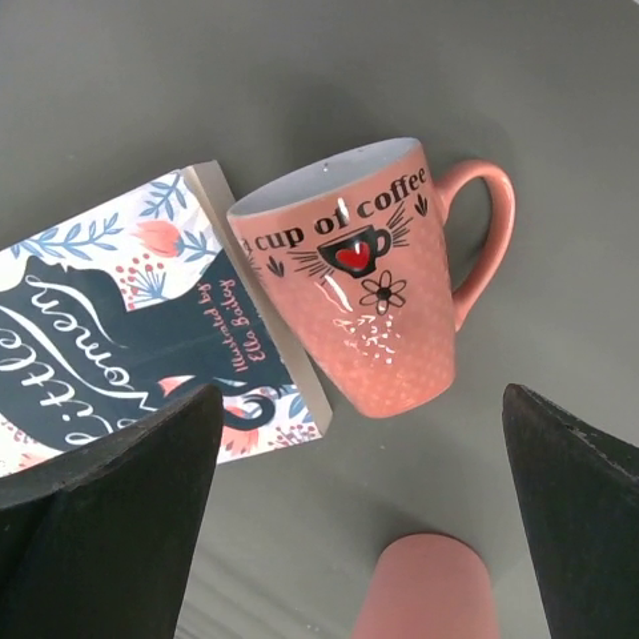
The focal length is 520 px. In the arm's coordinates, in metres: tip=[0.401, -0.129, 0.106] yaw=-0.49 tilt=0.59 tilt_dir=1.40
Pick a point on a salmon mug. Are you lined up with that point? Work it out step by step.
Salmon mug: pixel (349, 280)
Going straight down, the gripper lands at: (381, 357)
Offset right in the image ≈ -0.008 m
Offset up in the image ≈ 0.028 m
Image right, in the arm's axes = (cos(yaw), sin(yaw)) = (cos(-0.49), sin(-0.49)) = (0.882, -0.471)
Image up, in the arm's axes = (-sin(yaw), cos(yaw)) = (0.471, 0.882)
Move = offset right * image right + offset up * image up = -0.008 * (0.882, -0.471) + 0.028 * (0.471, 0.882) = (0.006, 0.028) m
New position = tip + move = (0.401, -0.129) + (0.006, 0.028) = (0.407, -0.101) m
Distance to move = sqrt(0.006^2 + 0.028^2) = 0.029 m
Lined up (within 0.02 m)? 0.029 >= 0.02, so no
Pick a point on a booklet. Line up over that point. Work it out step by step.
Booklet: pixel (96, 333)
Going straight down, the gripper lands at: (381, 357)
Offset right in the image ≈ -0.133 m
Offset up in the image ≈ -0.011 m, ignoring height (the point only appears above the landing spot because of the viewpoint)
Image right, in the arm's axes = (cos(yaw), sin(yaw)) = (cos(-0.49), sin(-0.49)) = (0.882, -0.471)
Image up, in the arm's axes = (-sin(yaw), cos(yaw)) = (0.471, 0.882)
Move = offset right * image right + offset up * image up = -0.133 * (0.882, -0.471) + (-0.011) * (0.471, 0.882) = (-0.122, 0.053) m
New position = tip + move = (0.401, -0.129) + (-0.122, 0.053) = (0.279, -0.076) m
Distance to move = sqrt((-0.122)^2 + 0.053^2) = 0.133 m
Lined up before the move (within 0.02 m)? 0.133 >= 0.02, so no
